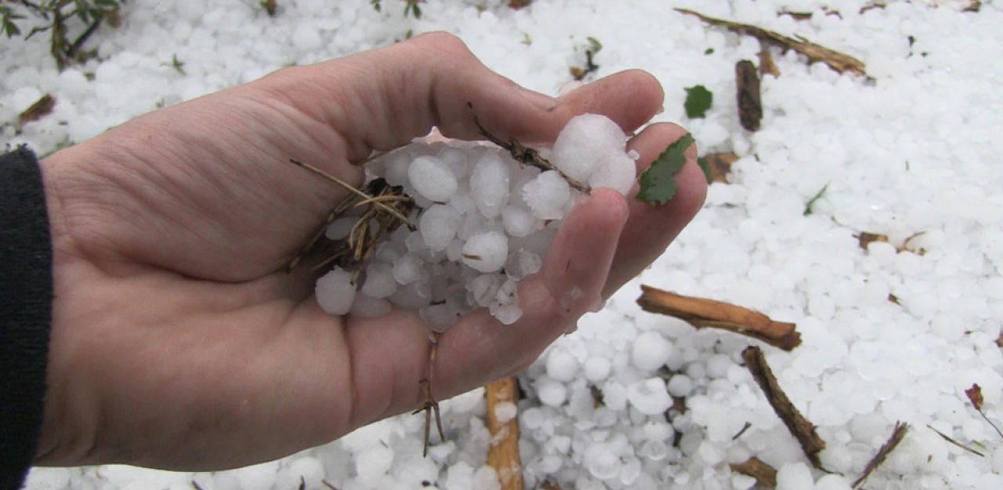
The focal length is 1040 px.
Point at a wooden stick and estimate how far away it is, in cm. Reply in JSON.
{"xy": [719, 317], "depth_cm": 37.9}
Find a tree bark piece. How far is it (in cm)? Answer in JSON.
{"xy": [791, 44], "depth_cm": 47.3}
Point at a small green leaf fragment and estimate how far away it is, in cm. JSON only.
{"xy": [664, 172], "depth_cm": 29.8}
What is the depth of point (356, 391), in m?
0.309
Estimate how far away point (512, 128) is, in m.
0.316
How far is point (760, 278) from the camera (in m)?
0.399
